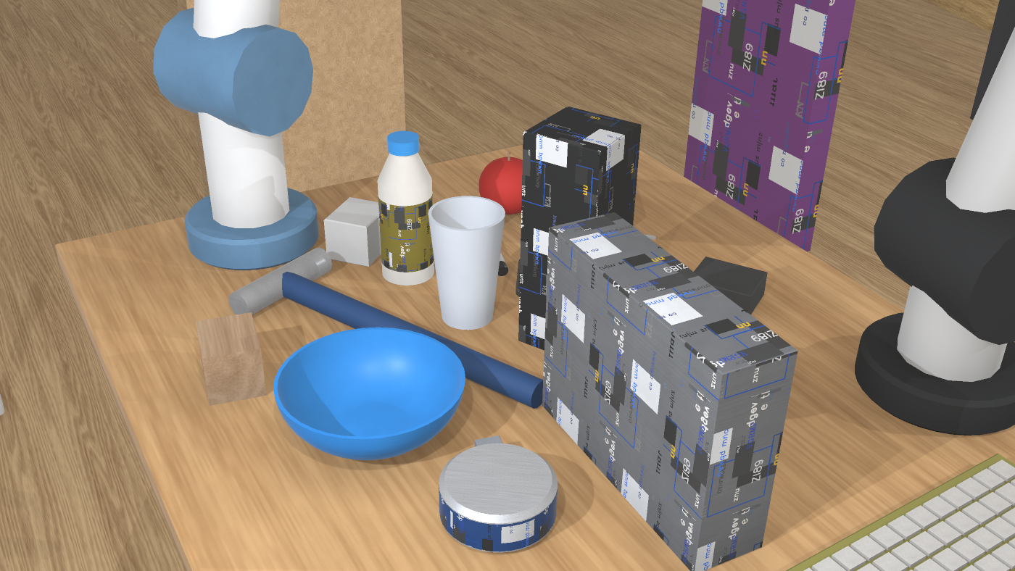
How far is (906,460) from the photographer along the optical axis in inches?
33.08

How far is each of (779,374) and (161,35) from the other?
0.680 meters

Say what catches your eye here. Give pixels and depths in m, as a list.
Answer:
- hammer (364, 315): 0.969 m
- bowl (370, 391): 0.898 m

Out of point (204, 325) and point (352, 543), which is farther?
point (204, 325)

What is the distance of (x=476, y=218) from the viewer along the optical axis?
3.255 feet

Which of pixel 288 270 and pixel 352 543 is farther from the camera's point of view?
pixel 288 270

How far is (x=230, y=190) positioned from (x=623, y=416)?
0.501 metres

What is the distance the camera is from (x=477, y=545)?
74.2cm

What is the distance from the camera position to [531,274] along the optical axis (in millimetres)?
934

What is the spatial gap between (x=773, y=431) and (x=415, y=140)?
0.461 meters

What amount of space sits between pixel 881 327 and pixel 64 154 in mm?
2934

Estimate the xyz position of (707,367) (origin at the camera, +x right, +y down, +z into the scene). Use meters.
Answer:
(0.123, 0.051, 0.658)

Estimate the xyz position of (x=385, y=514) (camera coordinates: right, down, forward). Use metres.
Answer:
(-0.089, 0.167, 0.779)

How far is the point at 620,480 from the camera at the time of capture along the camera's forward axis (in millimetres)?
797

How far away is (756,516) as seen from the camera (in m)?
0.734

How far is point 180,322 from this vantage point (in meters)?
0.996

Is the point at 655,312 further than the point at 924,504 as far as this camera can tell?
No

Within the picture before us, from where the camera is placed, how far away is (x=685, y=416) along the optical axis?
69.5cm
